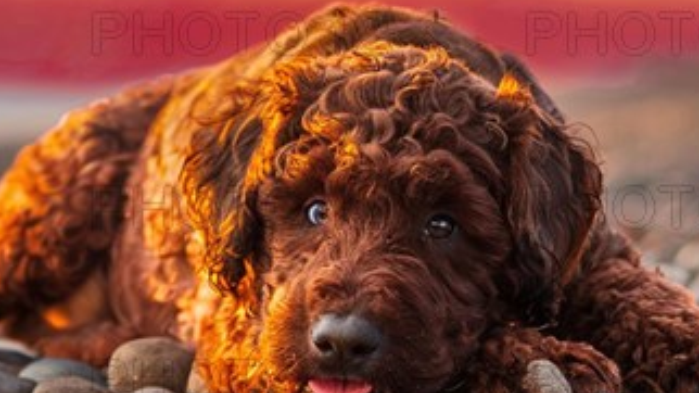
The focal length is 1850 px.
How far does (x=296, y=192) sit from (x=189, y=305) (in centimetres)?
175

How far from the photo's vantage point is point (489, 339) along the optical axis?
7.46 metres

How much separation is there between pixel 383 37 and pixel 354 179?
1.51m

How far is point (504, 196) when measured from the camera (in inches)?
299

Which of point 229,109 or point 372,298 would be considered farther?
point 229,109

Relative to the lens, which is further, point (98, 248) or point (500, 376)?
point (98, 248)

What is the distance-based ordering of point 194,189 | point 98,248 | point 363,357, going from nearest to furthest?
point 363,357
point 194,189
point 98,248

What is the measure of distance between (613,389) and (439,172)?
43.0 inches

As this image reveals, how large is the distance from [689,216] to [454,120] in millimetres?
13990

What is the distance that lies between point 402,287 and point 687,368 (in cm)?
130

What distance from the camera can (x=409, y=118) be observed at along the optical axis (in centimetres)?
748

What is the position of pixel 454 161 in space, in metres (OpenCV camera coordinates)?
(0.42, -0.14, 7.41)

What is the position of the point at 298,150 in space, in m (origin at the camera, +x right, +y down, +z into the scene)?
(-0.21, -0.19, 7.57)

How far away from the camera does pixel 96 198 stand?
33.7ft

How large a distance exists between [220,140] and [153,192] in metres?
1.58

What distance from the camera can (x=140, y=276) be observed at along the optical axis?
9.83m

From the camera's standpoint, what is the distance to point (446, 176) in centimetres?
735

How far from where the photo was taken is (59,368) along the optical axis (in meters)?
9.27

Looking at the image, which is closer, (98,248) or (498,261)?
(498,261)

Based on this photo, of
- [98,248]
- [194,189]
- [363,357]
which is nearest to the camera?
[363,357]

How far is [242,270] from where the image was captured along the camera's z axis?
7.92m

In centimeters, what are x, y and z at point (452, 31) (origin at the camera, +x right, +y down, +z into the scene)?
(49, -79, 884)

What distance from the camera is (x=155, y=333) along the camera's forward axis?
975 cm
